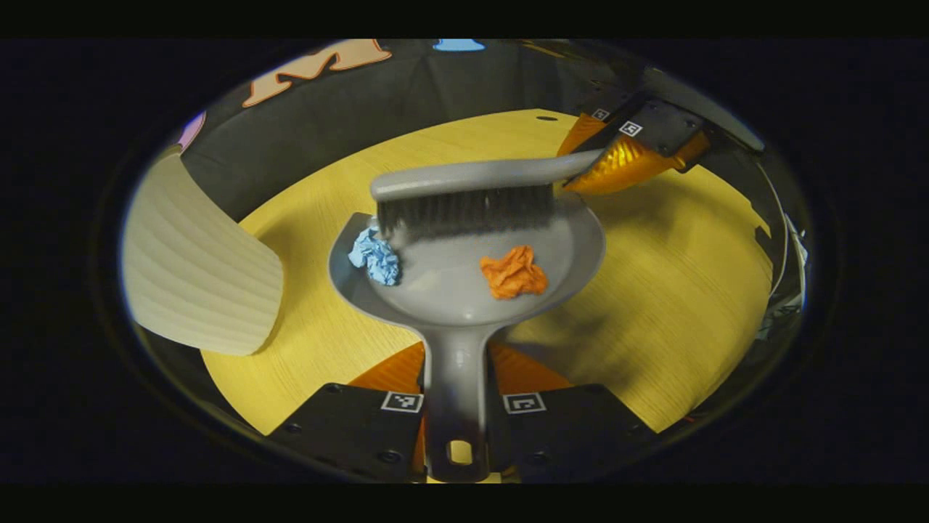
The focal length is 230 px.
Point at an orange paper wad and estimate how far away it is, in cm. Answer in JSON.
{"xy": [514, 272], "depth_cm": 16.6}
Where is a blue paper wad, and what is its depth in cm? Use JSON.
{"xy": [375, 256], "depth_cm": 18.1}
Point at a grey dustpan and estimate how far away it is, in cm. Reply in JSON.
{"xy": [464, 290], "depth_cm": 17.4}
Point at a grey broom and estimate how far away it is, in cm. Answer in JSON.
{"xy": [472, 177], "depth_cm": 13.0}
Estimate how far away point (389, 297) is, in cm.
17.4
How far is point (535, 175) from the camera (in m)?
0.13
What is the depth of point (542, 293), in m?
0.16
